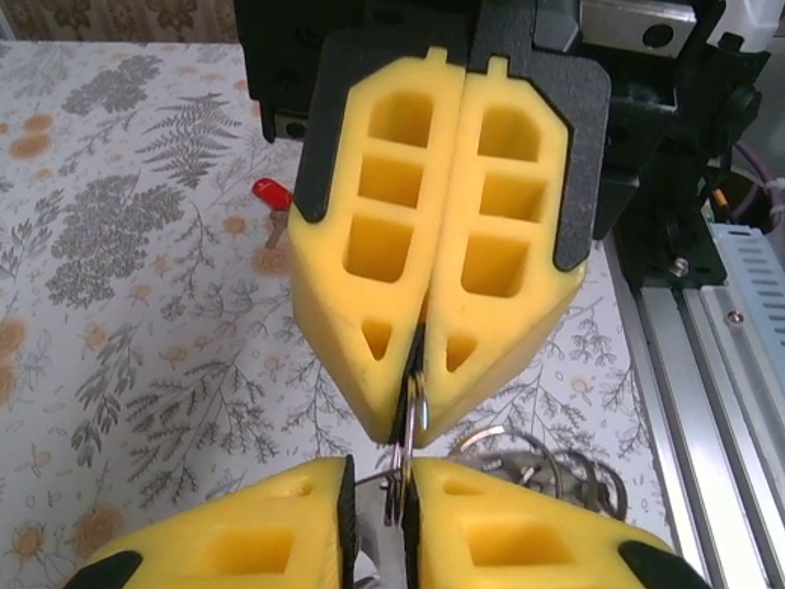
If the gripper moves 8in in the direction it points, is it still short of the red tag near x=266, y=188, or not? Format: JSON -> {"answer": true}
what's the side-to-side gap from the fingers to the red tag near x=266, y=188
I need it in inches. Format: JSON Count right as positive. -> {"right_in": -3.6}
